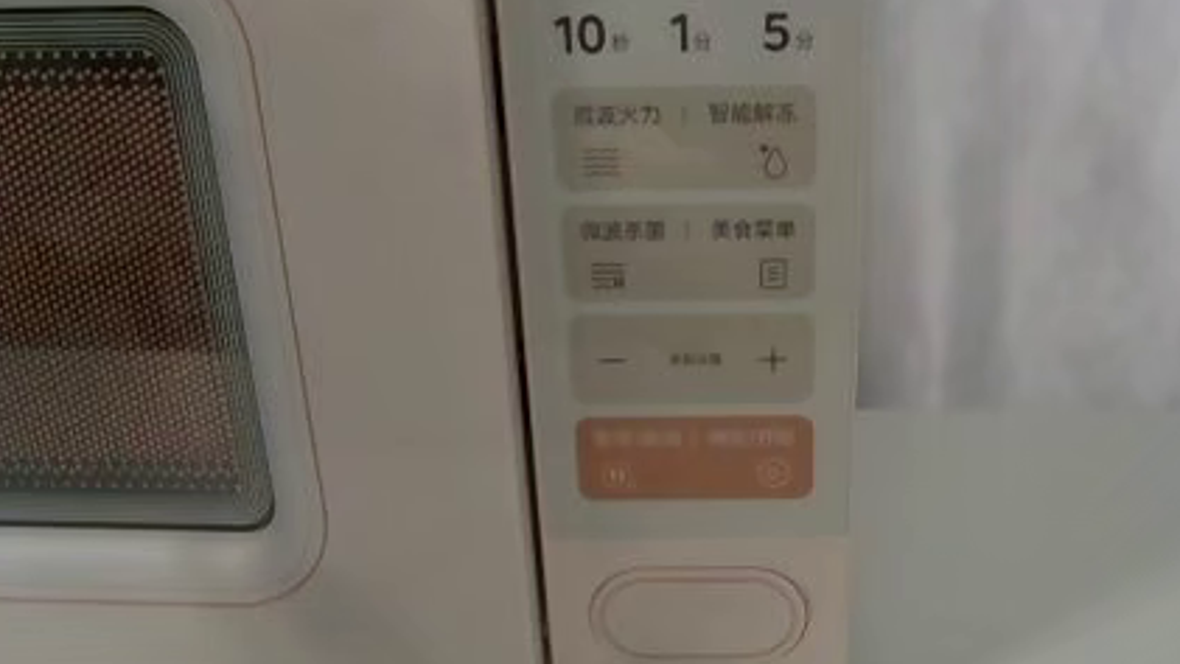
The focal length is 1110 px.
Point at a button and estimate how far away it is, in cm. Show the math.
Pixel: (654, 612)
Endpoints: (592, 613), (805, 613)
Span in the image = 805 − 592 = 213 px
True span ≈ 5.6 cm
Distance = focal length × true span / span in the image = 1110 × 5.6 / 213 = 29.2 cm
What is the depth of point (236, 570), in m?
0.290
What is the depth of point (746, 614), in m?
0.291
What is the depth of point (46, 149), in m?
0.249
